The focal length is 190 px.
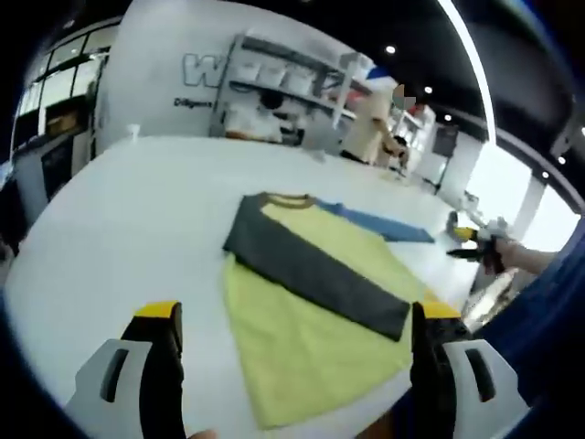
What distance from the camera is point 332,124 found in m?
2.511

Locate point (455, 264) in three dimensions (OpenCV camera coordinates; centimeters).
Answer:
(50.2, 14.1, 45.2)

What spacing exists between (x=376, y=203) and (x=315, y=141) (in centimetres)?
241.8

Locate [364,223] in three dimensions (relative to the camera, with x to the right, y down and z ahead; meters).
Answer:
(0.178, 0.009, 0.493)

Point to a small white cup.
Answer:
(134, 133)

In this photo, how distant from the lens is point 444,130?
4.994ft

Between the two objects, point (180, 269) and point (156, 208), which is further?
point (156, 208)

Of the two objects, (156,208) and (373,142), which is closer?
(156,208)

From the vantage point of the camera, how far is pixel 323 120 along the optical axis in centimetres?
299.6

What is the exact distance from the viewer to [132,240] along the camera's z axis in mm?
223

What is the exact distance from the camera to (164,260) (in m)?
0.222

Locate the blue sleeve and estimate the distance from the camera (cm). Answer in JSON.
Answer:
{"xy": [384, 224], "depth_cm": 53.1}

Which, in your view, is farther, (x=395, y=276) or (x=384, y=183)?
(x=384, y=183)

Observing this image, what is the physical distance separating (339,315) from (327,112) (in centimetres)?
337.4

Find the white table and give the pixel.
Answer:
(119, 229)

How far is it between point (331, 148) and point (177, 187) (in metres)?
2.793

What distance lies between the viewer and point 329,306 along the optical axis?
23.8 centimetres

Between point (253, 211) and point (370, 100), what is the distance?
1571 millimetres

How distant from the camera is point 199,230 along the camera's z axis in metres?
0.300

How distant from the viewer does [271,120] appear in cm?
171.1

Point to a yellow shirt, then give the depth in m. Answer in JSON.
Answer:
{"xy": [311, 329], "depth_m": 0.204}
